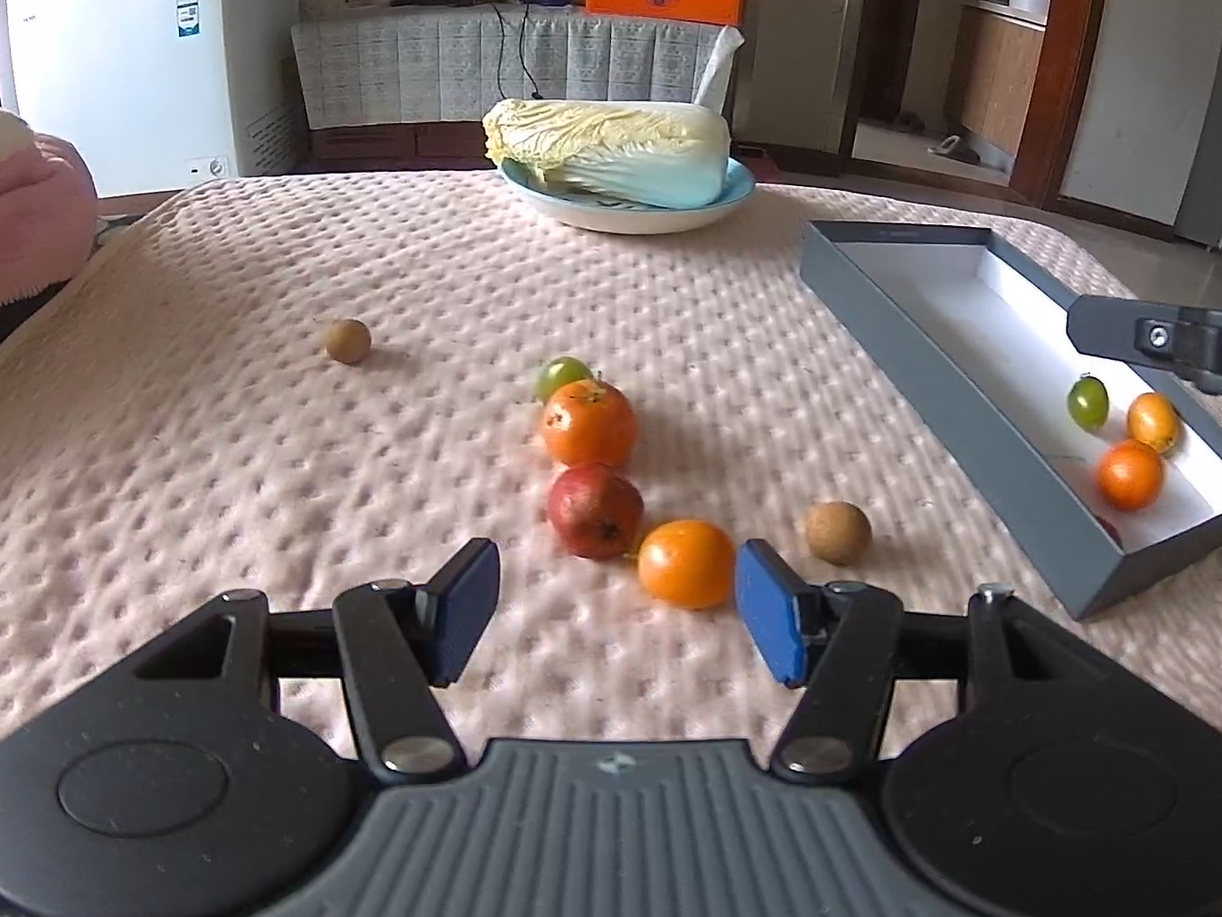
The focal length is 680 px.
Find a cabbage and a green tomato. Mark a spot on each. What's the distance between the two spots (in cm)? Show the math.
Cabbage: at (653, 153), depth ≈ 47.7 cm
Green tomato: at (568, 370), depth ≈ 30.2 cm
Offset in the image plane ≈ 17.4 cm
Depth offset = 47.7 - 30.2 = 17.5 cm
Total distance = √(offset in the image plane² + depth offset²) = √(17.4² + 17.5²) = 24.7 cm
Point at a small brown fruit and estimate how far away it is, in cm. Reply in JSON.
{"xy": [839, 533], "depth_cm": 24.0}
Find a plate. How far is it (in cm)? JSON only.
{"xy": [583, 211], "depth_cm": 45.5}
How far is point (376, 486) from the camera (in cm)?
26.7
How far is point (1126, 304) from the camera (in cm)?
16.2
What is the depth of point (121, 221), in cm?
49.5
